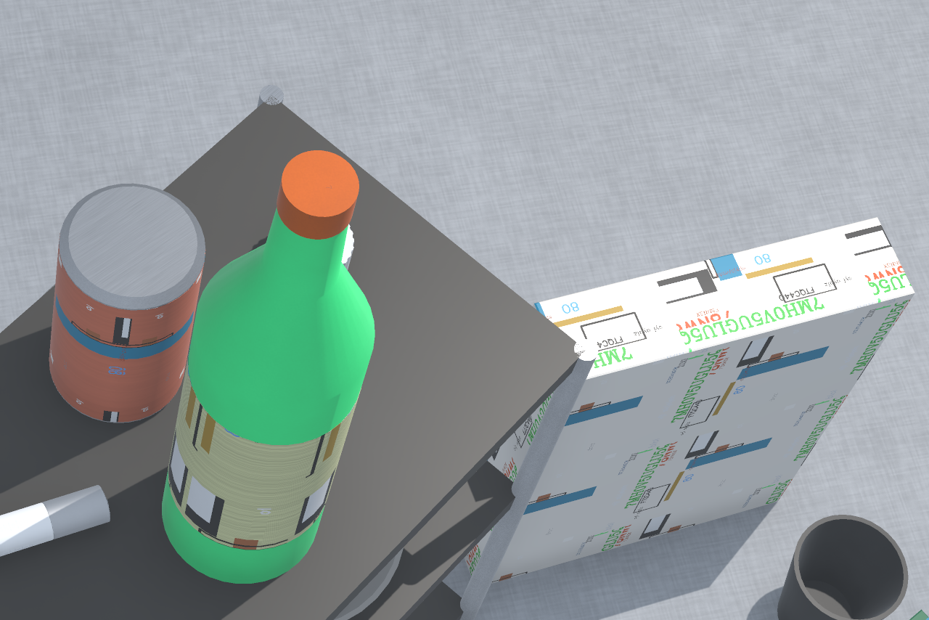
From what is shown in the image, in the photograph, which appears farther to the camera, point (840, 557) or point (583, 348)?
point (840, 557)

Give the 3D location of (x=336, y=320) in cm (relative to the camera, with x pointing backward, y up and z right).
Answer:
(-107.4, -0.4, -5.2)

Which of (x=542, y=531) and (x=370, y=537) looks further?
(x=542, y=531)

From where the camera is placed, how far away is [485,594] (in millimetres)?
1609

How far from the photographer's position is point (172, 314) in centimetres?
119.6

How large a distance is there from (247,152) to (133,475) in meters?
0.196

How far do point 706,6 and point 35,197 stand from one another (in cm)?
51.3

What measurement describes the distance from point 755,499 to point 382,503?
18.90 inches

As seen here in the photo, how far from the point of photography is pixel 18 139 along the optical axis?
1760 millimetres

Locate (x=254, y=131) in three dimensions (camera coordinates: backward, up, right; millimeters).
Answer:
(-1375, 93, -110)

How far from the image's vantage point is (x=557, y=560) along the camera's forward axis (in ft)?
5.477

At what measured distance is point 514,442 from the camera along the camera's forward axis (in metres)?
1.523

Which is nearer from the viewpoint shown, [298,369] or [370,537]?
[298,369]

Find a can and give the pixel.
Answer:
(125, 301)

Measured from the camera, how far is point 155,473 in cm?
127.0

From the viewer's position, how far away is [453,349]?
133.2 cm

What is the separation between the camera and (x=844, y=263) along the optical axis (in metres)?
1.487

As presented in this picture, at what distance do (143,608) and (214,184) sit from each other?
0.780 ft

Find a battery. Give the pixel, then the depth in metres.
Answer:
[53, 519], 1.230 metres
